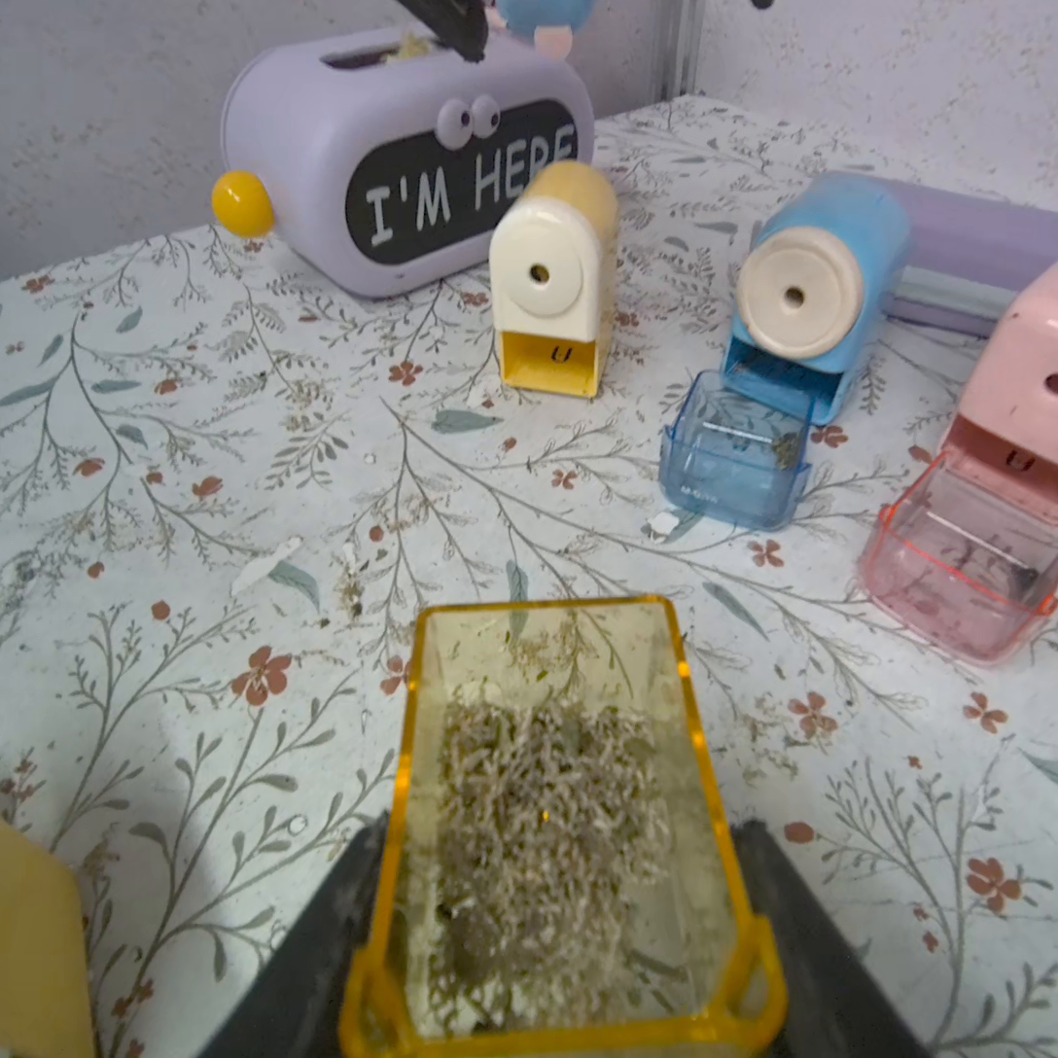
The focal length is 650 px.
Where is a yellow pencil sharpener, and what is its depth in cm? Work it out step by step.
Pixel: (554, 237)
Edges: (489, 273), (614, 282)
Size in pixels = sqrt((614 - 489)^2 + (282 - 273)^2) = 125 px
Actual size ≈ 5.3 cm
Distance = focal length * actual size / size in pixels = 650 * 5.3 / 125 = 27.6 cm
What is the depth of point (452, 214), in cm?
37.2
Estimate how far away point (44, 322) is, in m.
0.362
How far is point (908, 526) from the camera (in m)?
0.260
